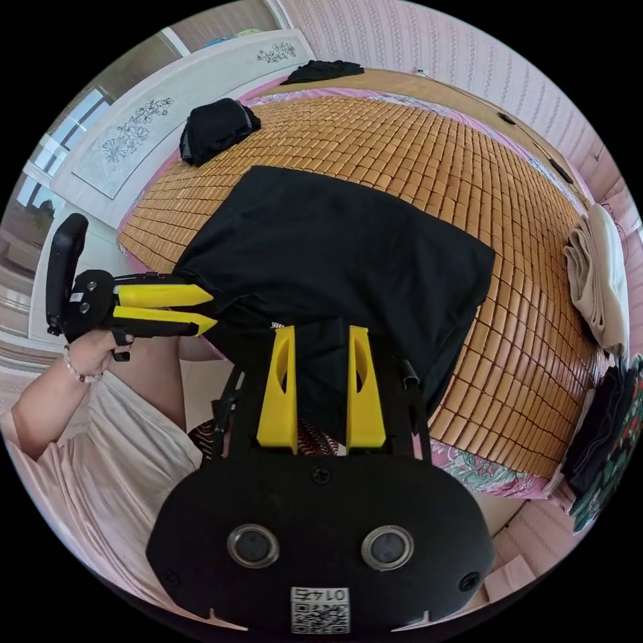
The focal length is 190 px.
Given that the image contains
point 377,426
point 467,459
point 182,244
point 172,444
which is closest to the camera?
point 377,426

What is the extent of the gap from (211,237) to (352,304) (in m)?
0.305

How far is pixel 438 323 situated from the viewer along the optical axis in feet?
0.717

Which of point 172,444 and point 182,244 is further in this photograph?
point 182,244

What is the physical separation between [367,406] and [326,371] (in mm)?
169

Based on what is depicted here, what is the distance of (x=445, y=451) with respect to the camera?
0.687 feet

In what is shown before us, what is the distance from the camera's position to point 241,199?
315 mm

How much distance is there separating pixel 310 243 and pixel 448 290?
0.696 ft

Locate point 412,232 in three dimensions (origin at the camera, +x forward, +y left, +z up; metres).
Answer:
(0.234, -0.134, 0.137)

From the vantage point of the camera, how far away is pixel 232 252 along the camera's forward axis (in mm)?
302

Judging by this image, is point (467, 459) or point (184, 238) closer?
point (467, 459)

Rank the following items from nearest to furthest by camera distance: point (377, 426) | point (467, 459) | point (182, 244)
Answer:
point (377, 426), point (467, 459), point (182, 244)

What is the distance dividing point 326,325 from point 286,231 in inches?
6.81

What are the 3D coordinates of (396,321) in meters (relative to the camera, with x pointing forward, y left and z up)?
(0.231, -0.099, 0.008)

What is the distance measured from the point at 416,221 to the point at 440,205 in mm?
122

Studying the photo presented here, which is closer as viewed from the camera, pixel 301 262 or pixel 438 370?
pixel 438 370

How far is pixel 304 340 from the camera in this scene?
0.817ft

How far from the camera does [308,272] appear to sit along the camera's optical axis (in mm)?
266

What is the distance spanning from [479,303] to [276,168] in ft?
1.501

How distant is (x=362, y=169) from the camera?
0.313 metres

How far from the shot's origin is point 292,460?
4.7 cm

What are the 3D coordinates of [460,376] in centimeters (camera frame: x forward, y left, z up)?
(22.0, -20.1, -7.1)

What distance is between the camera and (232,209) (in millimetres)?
315
